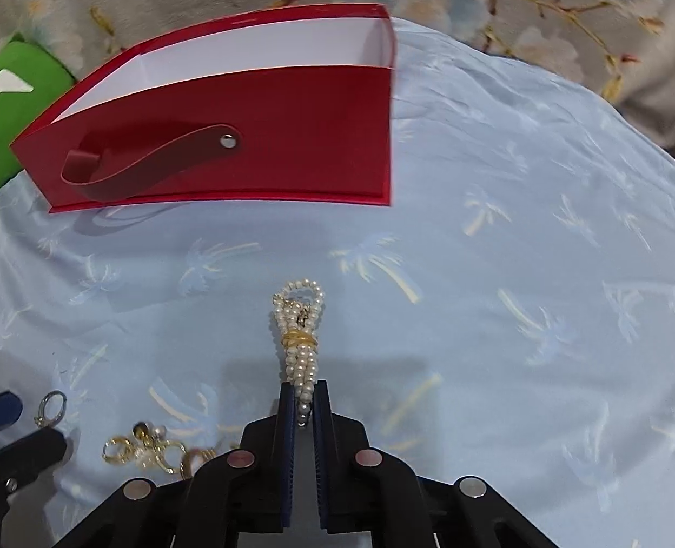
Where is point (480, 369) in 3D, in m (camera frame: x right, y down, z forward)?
(0.066, 0.042, 0.139)

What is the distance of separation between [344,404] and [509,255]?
0.440ft

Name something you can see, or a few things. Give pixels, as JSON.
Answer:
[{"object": "pearl bracelet", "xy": [299, 326]}]

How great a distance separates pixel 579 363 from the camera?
0.453ft

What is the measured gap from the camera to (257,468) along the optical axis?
0.064m

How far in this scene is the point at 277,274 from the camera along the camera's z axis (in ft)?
0.576

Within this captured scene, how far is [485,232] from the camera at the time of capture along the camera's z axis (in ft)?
0.651

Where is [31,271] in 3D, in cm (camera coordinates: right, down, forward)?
(-24.6, -1.1, 18.8)

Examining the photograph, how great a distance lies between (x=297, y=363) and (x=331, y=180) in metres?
0.124

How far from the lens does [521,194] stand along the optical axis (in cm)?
22.8

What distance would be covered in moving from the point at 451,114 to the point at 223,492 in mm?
356

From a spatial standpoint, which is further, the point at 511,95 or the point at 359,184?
the point at 511,95

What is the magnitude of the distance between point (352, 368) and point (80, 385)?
0.464ft

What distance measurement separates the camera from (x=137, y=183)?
0.187m

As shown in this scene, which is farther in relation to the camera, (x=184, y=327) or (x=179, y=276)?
(x=179, y=276)

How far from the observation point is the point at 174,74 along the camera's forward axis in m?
0.360

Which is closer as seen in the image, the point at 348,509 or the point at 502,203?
the point at 348,509

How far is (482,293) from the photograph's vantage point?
0.549 ft
